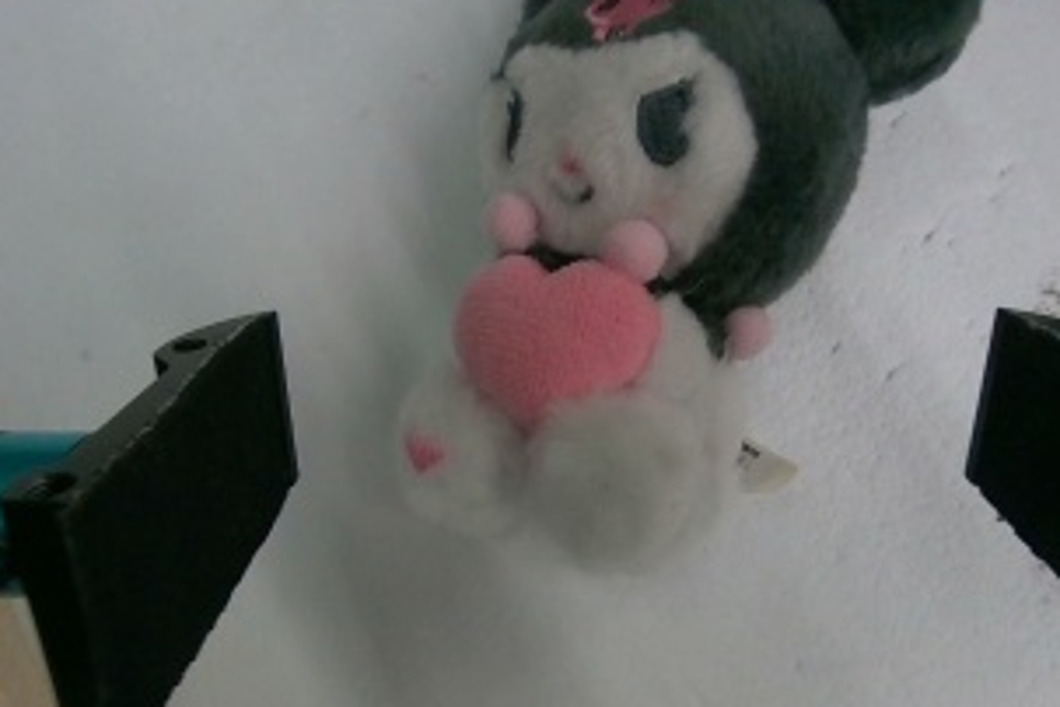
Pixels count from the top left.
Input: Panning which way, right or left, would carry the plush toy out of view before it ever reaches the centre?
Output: left
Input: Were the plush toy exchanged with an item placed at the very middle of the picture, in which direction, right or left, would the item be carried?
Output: right
